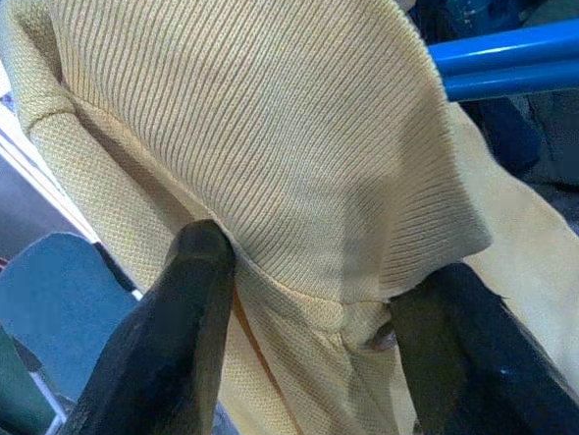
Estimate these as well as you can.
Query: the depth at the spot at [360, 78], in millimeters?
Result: 70 mm
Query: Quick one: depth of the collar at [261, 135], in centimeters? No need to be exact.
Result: 8 cm
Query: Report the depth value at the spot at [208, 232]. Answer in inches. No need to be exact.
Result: 3 in
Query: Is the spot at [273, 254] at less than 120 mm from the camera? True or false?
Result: true
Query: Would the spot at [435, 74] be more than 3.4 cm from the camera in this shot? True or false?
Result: true
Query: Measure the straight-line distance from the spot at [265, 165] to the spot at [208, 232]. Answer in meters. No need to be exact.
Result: 0.02 m
